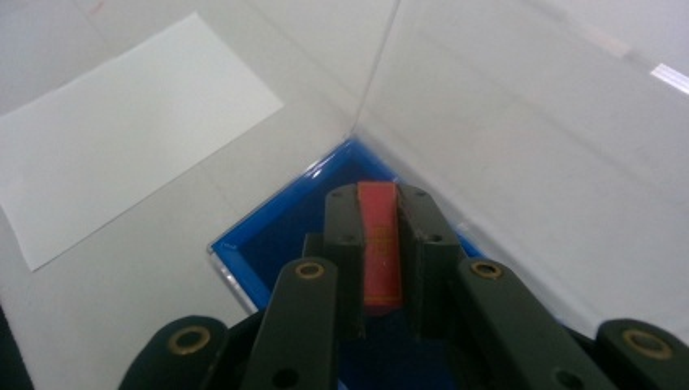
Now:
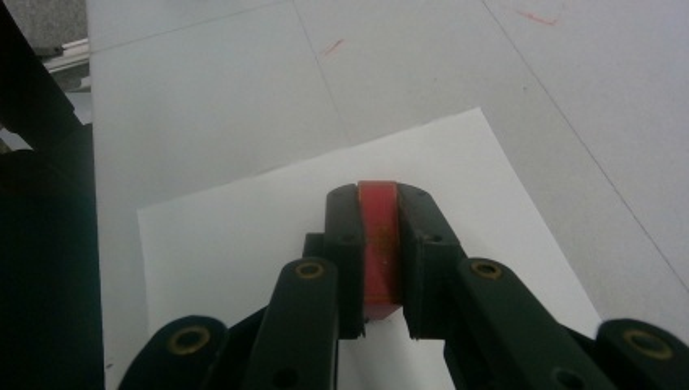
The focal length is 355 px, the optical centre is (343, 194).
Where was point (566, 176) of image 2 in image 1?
[253, 32]
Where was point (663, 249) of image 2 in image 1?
[308, 50]
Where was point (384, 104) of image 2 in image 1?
[137, 30]
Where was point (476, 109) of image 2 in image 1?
[196, 15]
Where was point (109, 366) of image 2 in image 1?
out of view
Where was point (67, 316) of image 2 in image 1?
out of view
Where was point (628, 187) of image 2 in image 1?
[288, 27]
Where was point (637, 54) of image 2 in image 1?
out of view
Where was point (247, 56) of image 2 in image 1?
[35, 28]
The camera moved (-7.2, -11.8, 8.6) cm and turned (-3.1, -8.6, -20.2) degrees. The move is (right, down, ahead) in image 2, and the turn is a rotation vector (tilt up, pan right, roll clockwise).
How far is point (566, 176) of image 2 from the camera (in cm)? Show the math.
Match in image 1: (253, 32)
Lens distortion: small
Corrected for the turn = (253, 32) rotated by (3.1, 8.6, 20.2) degrees = (370, -1)
Disparity in x = 370 - 566 = -196 px
Pixels from centre = 370 - 343 = 27 px
Depth = (focal length · move right - pixels from centre · move ahead) / disparity = (355 · (-7.2) - 27 · 8.6) / (-196) = (-2556 - 232.2) / (-196) = -2788.2 / (-196) = 14.2 cm
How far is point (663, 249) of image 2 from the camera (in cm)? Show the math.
Match in image 1: (308, 50)
Lens distortion: small
Corrected for the turn = (308, 50) rotated by (3.1, 8.6, 20.2) degrees = (417, 32)
Disparity in x = 417 - 663 = -246 px
Pixels from centre = 417 - 343 = 74 px
Depth = (focal length · move right - pixels from centre · move ahead) / disparity = (355 · (-7.2) - 74 · 8.6) / (-246) = (-2556 - 636.4) / (-246) = -3192.4 / (-246) = 13.0 cm
